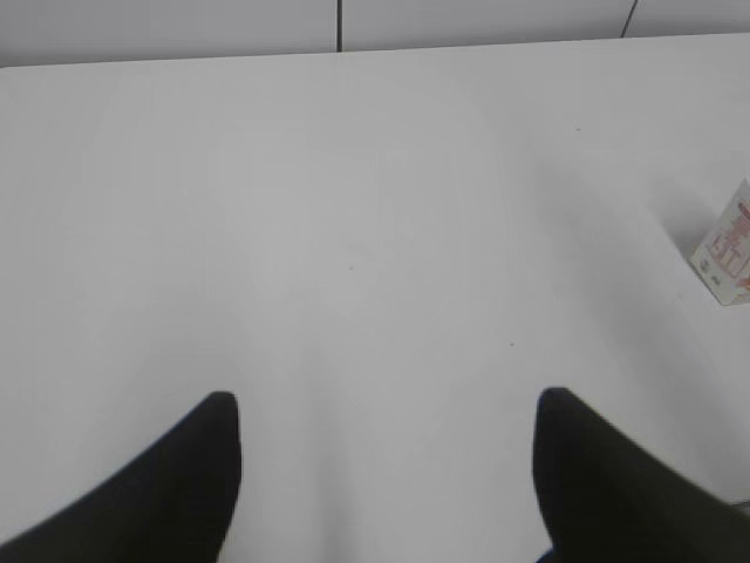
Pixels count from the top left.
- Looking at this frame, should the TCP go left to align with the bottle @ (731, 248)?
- No.
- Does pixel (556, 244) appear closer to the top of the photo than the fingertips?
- Yes.
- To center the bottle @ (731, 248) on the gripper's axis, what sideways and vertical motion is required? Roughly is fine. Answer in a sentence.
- The in-plane displacement from the gripper axis to the bottle @ (731, 248) amounts to 27 cm right and 7 cm down.
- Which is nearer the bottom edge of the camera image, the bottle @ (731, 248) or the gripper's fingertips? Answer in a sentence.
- The gripper's fingertips are nearer the bottom of the camera image than the bottle @ (731, 248).
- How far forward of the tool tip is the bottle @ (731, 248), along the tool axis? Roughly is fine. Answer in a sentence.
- Measured along the approach axis, the fingertips are short of the bottle @ (731, 248) by 32 cm.
